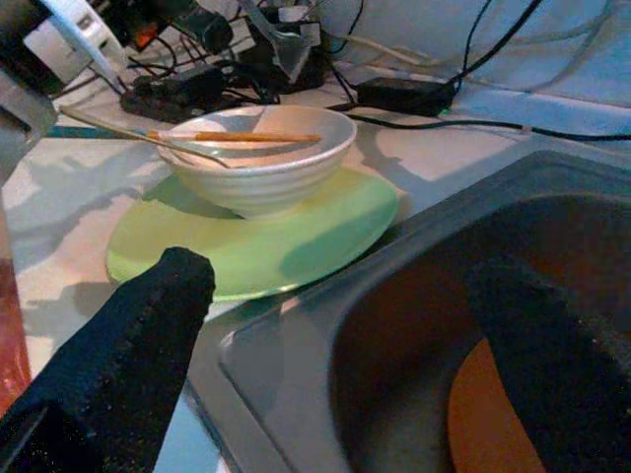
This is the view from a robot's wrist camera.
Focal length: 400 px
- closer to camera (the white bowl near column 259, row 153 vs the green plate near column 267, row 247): the green plate
